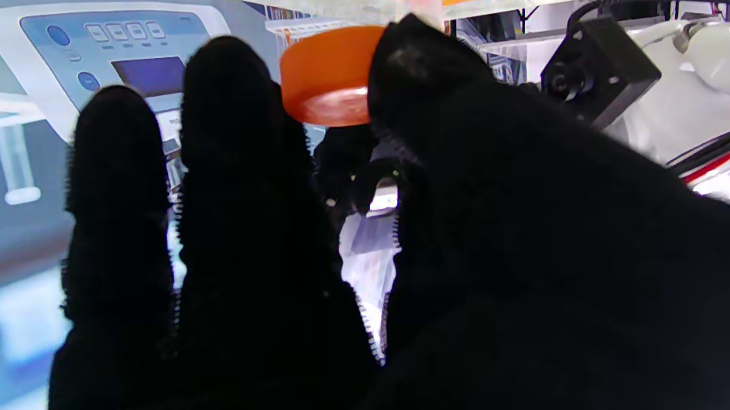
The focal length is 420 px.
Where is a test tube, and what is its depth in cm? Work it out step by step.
Pixel: (9, 134)
Opposite edges: (11, 125), (24, 203)
Size in pixels = √((24 - 11)² + (203 - 125)²) = 79 px
Actual size ≈ 9.7 cm
Depth = focal length · actual size / size in pixels = 420 · 9.7 / 79 = 51.6 cm
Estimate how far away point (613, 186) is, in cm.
5.3
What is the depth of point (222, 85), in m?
0.091
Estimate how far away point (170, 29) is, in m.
0.725
